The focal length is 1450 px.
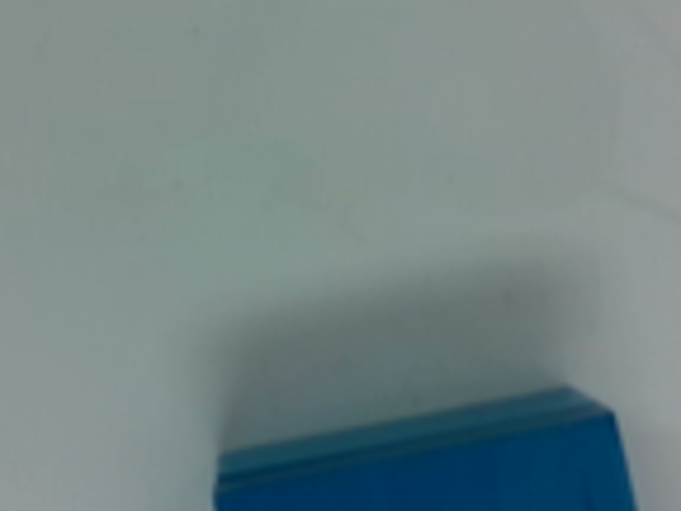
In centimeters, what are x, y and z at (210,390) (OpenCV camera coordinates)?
(-2.4, 2.5, 27.2)

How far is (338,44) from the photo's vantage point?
0.270m

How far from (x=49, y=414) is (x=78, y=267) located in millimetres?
28

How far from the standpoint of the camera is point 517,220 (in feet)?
0.903

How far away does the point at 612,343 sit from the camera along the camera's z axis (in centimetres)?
27.8

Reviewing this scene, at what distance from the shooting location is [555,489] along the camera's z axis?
0.250 meters

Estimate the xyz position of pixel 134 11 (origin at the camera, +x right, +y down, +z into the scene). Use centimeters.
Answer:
(-3.8, -4.5, 26.7)

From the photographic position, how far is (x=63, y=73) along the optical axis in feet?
0.873

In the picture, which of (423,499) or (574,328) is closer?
(423,499)

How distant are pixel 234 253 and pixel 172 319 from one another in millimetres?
17

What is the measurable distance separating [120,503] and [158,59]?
0.275 feet

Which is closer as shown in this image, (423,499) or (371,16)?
(423,499)

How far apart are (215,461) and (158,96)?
0.069m

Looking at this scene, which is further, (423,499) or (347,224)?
(347,224)

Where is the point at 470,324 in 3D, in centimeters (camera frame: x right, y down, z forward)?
(2.4, 1.3, 27.6)

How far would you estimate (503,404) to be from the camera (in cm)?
27.3

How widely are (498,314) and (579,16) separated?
0.057 metres

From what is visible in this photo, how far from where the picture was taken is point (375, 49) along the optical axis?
271 mm

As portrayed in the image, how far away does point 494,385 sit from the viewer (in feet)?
0.910

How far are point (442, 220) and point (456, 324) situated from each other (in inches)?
0.78

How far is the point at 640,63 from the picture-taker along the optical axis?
0.903 ft
